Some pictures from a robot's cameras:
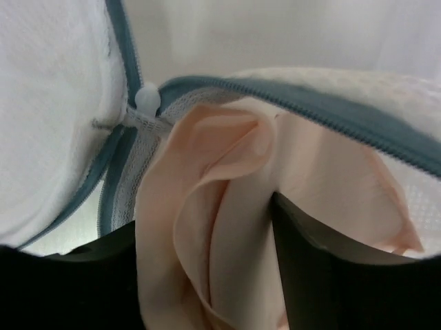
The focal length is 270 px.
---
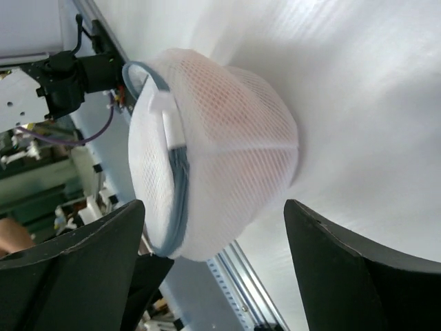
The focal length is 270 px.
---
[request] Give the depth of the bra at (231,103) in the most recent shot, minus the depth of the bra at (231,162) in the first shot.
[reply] 7.6cm.
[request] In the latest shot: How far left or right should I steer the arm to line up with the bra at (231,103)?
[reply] 1.1cm right.
